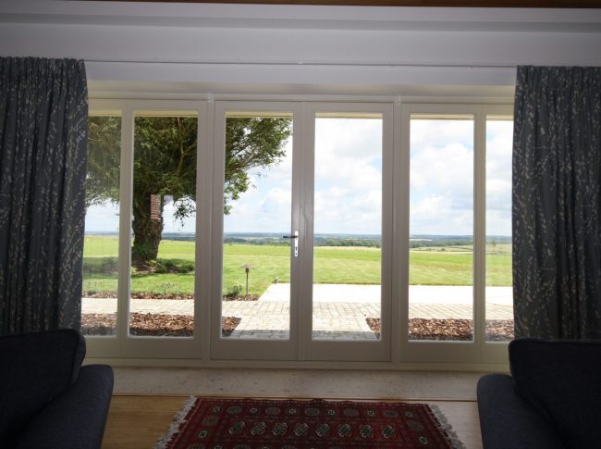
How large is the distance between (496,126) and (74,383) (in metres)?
3.47

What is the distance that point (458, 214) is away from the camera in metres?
3.12

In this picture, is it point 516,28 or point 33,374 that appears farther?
point 516,28

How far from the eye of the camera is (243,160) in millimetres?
3148

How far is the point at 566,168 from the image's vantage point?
268 centimetres

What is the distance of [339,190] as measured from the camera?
10.3ft

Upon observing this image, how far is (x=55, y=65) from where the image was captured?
9.00ft

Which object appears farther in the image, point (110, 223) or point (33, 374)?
point (110, 223)

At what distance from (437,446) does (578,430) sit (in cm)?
100

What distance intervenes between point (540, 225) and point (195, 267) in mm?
2786

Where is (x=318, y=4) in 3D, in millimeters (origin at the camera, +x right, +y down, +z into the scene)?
(132, -1608, 2592)

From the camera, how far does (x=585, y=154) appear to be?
2686mm

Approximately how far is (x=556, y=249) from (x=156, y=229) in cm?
324

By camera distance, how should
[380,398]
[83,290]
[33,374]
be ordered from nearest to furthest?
[33,374] → [380,398] → [83,290]

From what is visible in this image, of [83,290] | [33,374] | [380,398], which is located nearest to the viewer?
[33,374]

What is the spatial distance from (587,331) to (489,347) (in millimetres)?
705

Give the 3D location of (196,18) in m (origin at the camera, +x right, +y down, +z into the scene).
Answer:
(-0.78, -1.56, 2.68)

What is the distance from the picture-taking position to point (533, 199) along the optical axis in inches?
106

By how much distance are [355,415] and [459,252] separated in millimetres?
1675

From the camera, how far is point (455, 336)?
310 centimetres

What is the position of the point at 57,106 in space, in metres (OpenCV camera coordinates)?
(-1.86, -0.91, 2.72)

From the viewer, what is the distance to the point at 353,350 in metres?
3.05
